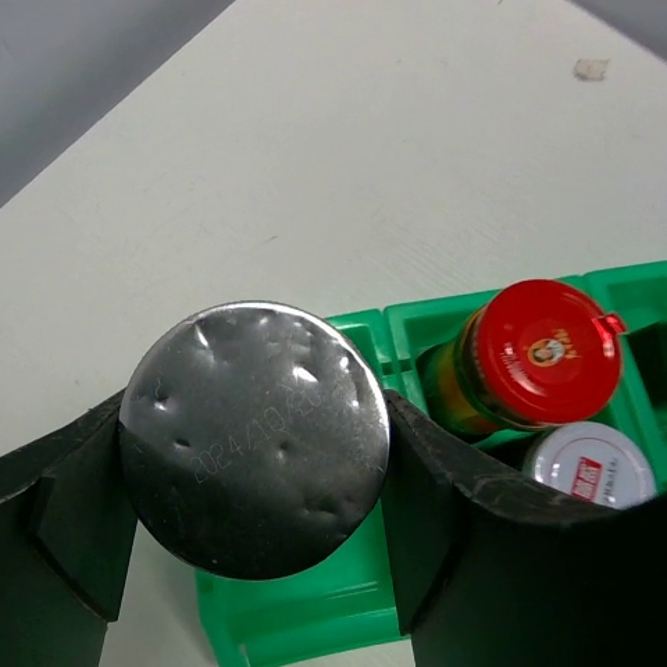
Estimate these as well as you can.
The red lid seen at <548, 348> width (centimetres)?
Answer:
That'd be about 6.4 centimetres.
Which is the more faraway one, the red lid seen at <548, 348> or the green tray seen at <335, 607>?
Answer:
The green tray is the farther one.
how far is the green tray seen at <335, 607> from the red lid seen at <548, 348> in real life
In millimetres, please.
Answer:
Roughly 185 millimetres in a straight line.
